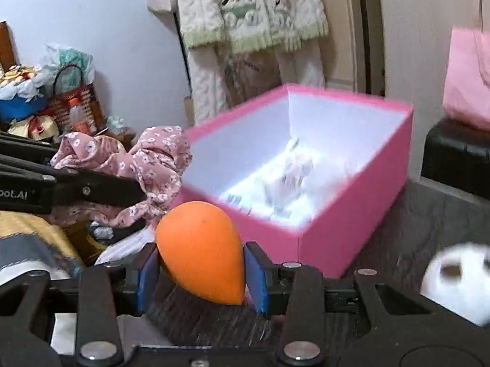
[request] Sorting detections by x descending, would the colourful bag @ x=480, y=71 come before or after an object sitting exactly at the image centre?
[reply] before
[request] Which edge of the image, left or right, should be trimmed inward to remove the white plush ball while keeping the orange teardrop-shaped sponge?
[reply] right
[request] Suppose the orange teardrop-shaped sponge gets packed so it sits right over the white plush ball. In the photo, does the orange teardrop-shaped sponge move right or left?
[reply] right
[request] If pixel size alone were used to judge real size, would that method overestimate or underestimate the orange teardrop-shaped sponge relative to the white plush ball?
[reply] overestimate
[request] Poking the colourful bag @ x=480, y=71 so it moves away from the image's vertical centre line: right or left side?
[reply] left
